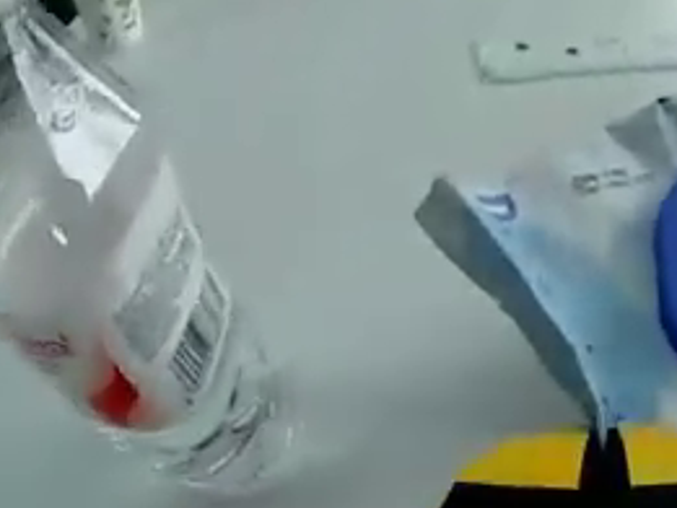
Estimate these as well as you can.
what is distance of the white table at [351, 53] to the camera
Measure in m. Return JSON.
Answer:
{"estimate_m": 0.366}
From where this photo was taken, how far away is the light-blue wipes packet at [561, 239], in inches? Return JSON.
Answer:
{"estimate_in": 5.4}
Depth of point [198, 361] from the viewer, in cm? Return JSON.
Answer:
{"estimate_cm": 13.3}
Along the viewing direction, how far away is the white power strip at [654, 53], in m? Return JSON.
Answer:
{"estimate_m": 0.306}
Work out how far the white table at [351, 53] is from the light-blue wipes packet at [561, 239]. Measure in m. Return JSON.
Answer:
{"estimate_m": 0.270}
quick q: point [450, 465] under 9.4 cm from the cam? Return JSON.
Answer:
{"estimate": false}
